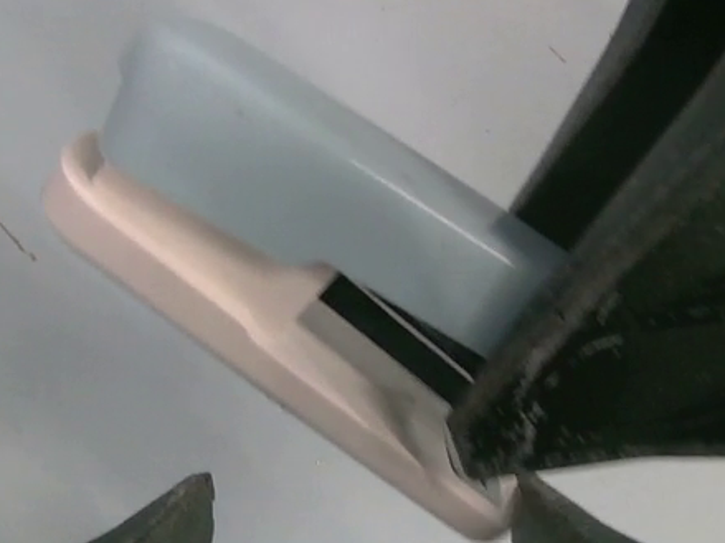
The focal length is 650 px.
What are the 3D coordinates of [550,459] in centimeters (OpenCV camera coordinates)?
(2.8, 2.8, 9.5)

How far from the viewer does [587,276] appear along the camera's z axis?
0.280 ft

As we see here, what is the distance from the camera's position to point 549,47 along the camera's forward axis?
267 mm

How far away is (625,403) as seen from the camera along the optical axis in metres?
0.09

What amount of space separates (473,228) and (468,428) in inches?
1.21

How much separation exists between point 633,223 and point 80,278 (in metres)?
0.20

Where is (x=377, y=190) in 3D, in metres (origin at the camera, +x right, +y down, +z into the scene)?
(0.002, -0.011, 0.090)

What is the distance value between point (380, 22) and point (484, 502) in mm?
200

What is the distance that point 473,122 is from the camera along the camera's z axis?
0.26 meters

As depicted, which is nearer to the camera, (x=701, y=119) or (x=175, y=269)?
(x=701, y=119)

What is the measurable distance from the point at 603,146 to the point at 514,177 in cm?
16.4

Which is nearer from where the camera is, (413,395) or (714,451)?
(714,451)

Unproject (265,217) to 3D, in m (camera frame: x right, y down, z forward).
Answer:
(-0.014, -0.008, 0.096)

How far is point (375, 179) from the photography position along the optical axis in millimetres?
89

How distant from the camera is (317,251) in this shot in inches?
3.79

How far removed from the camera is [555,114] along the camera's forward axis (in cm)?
26.5

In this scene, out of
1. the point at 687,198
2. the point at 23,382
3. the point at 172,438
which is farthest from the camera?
the point at 23,382

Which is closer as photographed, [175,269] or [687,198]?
[687,198]

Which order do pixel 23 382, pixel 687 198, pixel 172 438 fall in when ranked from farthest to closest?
pixel 23 382, pixel 172 438, pixel 687 198

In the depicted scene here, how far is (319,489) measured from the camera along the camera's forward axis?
0.24 meters

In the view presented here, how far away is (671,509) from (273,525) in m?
0.20

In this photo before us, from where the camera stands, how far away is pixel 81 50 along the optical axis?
0.24m

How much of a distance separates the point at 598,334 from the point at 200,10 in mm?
211
